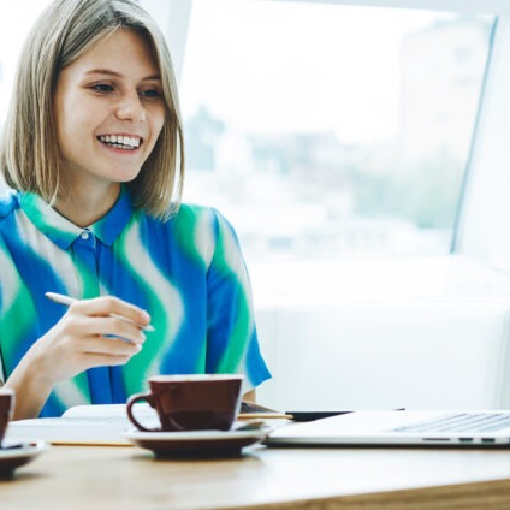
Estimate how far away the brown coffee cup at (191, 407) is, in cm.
126.4
